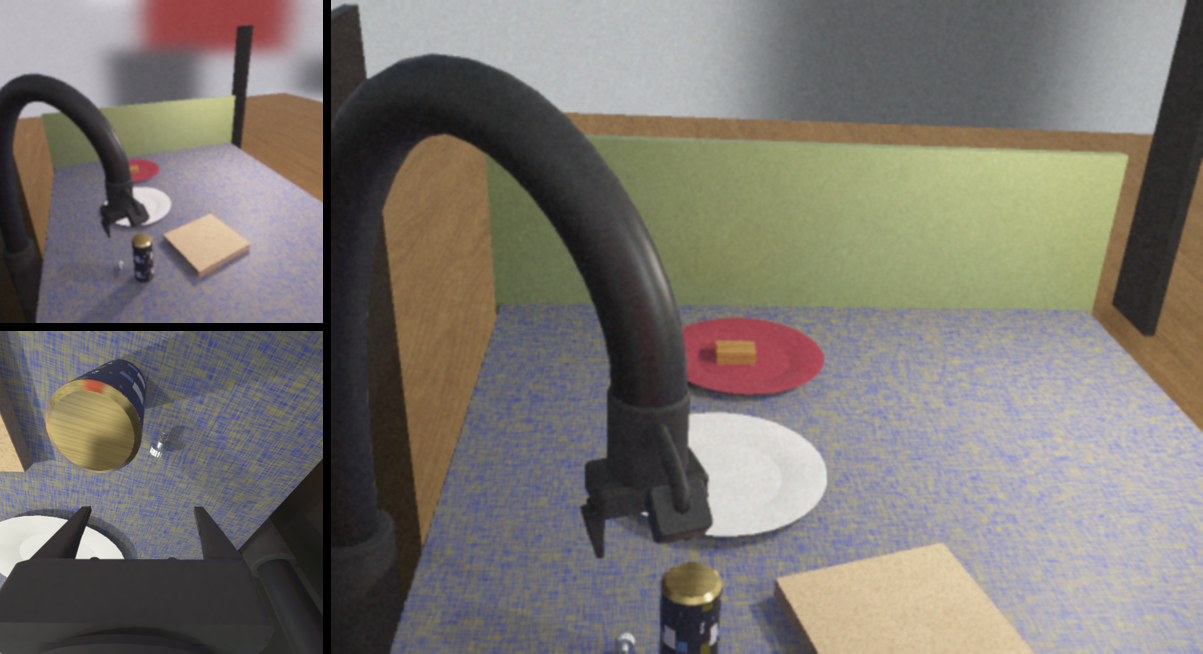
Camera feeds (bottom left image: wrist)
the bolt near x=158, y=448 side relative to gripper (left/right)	Right
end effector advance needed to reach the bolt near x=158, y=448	11.9 centimetres
